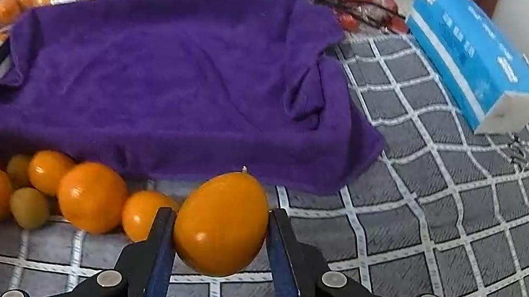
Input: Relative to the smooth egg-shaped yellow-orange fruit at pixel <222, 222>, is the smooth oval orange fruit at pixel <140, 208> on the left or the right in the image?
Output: Left
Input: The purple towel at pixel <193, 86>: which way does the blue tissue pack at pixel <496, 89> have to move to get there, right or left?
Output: Left
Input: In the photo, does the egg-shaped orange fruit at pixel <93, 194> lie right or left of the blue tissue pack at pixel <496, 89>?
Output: Left
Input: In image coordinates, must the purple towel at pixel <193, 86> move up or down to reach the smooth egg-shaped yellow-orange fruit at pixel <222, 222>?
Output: Down
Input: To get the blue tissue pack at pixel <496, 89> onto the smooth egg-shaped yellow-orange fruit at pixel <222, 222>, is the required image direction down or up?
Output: Down
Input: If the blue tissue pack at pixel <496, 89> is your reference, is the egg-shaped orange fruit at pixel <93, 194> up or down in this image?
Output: Down
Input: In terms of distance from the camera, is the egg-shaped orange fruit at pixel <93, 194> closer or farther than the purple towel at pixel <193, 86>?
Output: Closer
